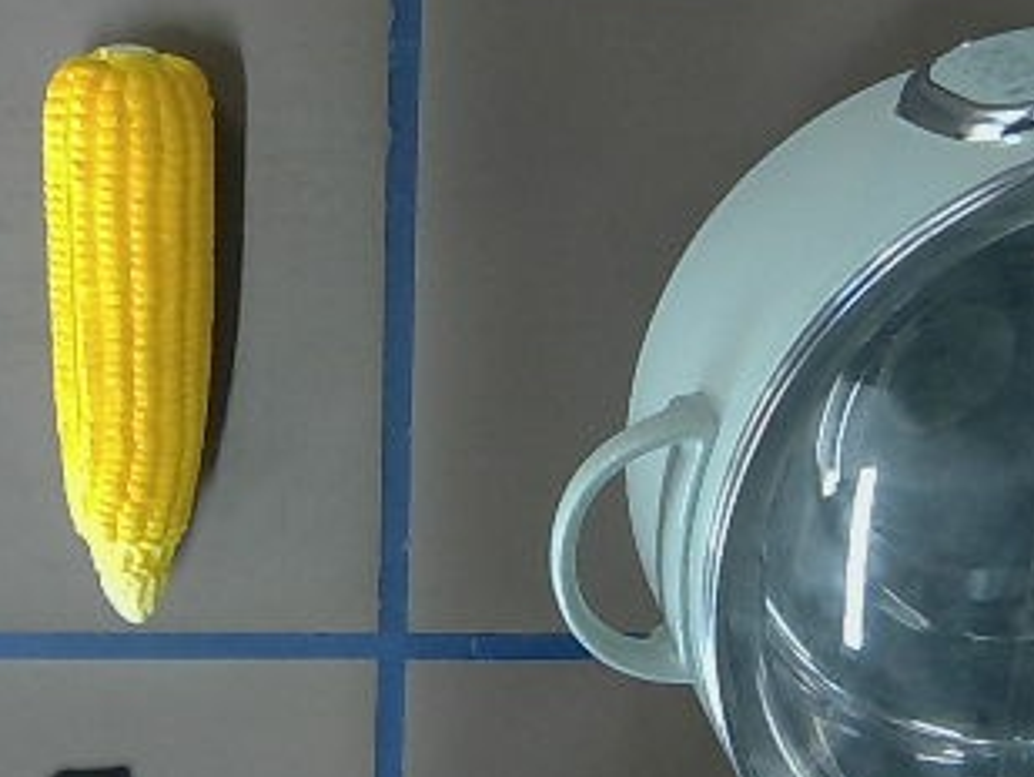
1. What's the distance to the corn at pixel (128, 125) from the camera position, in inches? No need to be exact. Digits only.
17
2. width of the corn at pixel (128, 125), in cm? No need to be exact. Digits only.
5
